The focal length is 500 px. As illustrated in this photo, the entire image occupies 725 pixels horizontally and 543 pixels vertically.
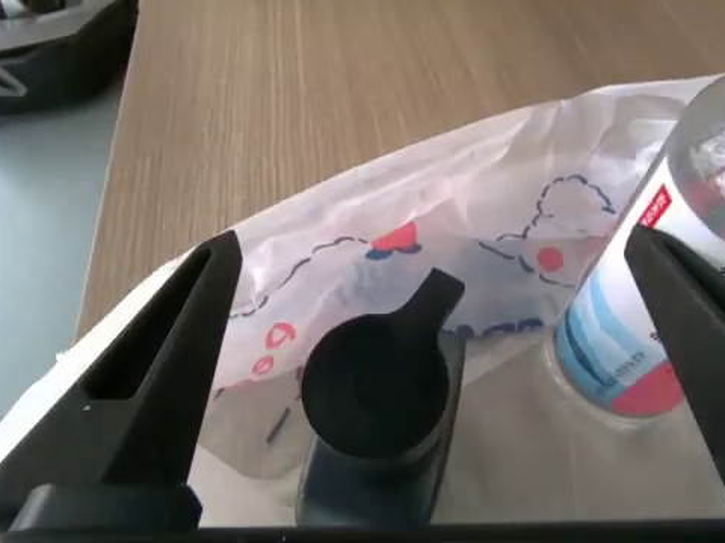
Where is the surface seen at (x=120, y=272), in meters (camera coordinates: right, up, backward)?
(-0.135, -0.001, -0.286)

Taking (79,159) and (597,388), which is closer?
(597,388)

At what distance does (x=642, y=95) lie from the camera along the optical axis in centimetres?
22.3

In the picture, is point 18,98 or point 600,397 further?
point 18,98

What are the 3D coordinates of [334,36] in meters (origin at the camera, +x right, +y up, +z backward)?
(-0.020, 0.182, -0.383)

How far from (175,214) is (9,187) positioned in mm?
1410

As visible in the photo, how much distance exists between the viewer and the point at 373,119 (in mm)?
333

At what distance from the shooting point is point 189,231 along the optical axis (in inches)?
11.66

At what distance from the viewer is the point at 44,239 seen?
4.271 ft

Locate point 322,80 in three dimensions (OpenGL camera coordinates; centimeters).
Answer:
(-2.8, 13.7, -35.8)

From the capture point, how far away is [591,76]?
0.34 m

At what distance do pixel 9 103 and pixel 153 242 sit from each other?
157.1cm

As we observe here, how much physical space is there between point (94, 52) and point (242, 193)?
1383mm

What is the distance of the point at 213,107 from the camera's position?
1.153ft

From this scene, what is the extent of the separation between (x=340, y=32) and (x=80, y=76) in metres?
1.33

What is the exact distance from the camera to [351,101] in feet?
1.13

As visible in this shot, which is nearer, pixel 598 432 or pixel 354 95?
pixel 598 432

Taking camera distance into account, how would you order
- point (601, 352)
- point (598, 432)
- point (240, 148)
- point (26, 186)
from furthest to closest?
1. point (26, 186)
2. point (240, 148)
3. point (598, 432)
4. point (601, 352)

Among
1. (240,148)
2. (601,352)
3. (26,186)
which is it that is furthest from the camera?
(26,186)

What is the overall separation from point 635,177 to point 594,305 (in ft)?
0.34

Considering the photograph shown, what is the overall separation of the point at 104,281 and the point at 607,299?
0.842 ft

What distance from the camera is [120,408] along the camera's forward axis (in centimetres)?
7.6

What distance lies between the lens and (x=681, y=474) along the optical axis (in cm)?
20.6
